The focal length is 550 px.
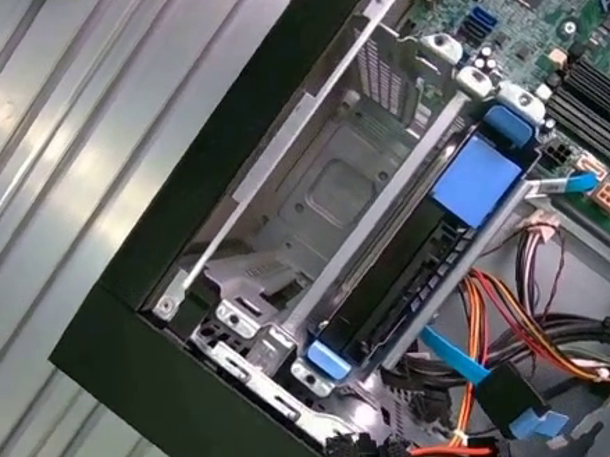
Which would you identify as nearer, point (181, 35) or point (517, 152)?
point (517, 152)

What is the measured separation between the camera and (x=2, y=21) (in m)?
0.39

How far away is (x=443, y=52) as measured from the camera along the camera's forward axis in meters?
0.19

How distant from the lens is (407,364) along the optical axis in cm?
28.3

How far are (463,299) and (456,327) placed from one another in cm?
3.9

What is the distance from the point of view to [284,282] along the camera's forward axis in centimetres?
28.8

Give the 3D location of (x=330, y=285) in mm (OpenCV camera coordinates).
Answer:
(10, 21, 206)

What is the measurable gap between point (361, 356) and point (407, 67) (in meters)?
0.12

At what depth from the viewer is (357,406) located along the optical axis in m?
0.22

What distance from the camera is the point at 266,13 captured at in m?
0.36

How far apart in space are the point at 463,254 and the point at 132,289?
0.12 m

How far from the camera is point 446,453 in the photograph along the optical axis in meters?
0.17

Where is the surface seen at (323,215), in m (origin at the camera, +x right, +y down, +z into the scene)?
(0.012, -0.008, 0.356)

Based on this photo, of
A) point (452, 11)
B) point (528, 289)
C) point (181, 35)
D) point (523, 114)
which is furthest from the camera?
point (181, 35)

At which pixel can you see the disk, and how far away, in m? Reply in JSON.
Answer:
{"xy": [477, 178], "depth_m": 0.194}

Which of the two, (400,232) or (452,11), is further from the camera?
(452,11)

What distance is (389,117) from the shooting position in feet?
1.11

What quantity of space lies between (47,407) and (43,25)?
26.7 cm
